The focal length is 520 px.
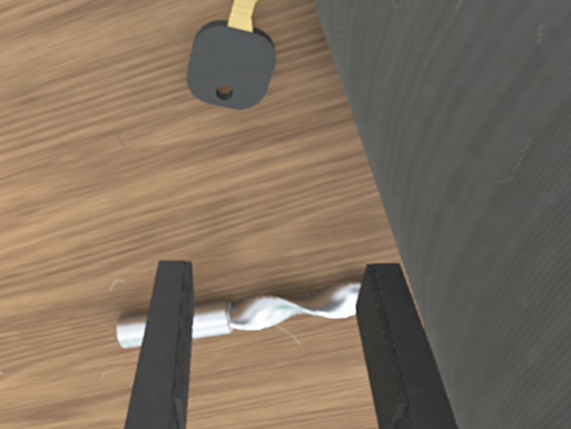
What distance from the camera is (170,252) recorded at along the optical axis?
157mm

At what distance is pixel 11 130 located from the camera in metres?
0.124

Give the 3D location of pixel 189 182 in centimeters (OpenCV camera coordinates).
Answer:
(-2.6, -0.9, 14.0)

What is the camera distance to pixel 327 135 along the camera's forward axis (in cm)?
13.4

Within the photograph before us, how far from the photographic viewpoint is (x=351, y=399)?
0.224 metres

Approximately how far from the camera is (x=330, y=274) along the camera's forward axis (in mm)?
170

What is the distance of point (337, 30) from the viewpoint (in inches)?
3.19

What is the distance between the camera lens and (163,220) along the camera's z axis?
148 mm

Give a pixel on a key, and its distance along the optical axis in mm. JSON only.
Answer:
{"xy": [235, 48], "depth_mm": 113}

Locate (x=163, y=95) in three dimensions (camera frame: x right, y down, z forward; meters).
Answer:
(-0.029, -0.028, 0.122)

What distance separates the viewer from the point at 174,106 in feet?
0.407
